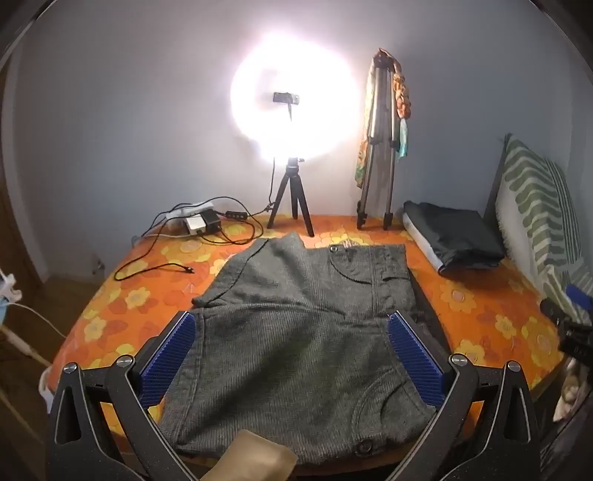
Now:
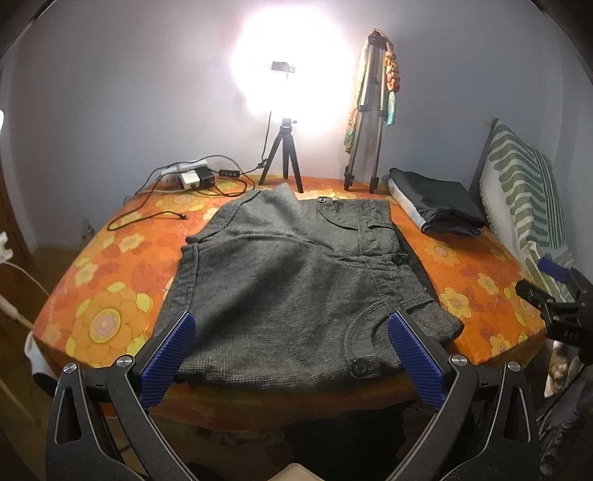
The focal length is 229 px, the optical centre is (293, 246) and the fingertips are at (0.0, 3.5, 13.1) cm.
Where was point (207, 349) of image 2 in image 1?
[217, 427]
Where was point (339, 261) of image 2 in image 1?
[351, 329]
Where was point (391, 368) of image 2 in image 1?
[396, 443]
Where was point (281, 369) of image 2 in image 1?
[289, 448]
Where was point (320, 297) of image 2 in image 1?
[330, 371]
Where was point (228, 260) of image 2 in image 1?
[234, 333]
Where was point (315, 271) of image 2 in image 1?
[325, 343]
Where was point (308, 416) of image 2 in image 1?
out of view
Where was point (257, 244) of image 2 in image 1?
[264, 316]
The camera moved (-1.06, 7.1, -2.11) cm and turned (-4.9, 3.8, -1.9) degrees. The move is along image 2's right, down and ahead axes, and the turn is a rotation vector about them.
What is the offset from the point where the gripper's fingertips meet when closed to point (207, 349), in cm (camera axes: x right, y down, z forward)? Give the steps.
In image 1: (217, 427)
Lens distortion: too large to triangulate
Depth ≈ 21.3 cm
Right of the camera ≈ -9.1 cm
Down from the camera ≈ 11.0 cm
From the fingertips = (right, down, depth) - fingertips = (-9.1, 11.0, 21.3) - (0.0, 3.5, 13.1) = (-9.1, 7.5, 8.2) cm
Between the fingers? no
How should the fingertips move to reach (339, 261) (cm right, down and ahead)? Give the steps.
In image 1: (351, 329)
Lens distortion: too large to triangulate
Depth ≈ 33.6 cm
Right of the camera ≈ 7.0 cm
Down from the camera ≈ 2.3 cm
From the fingertips = (right, down, depth) - fingertips = (7.0, 2.3, 33.6) - (0.0, 3.5, 13.1) = (7.0, -1.2, 20.5) cm
Between the fingers? no
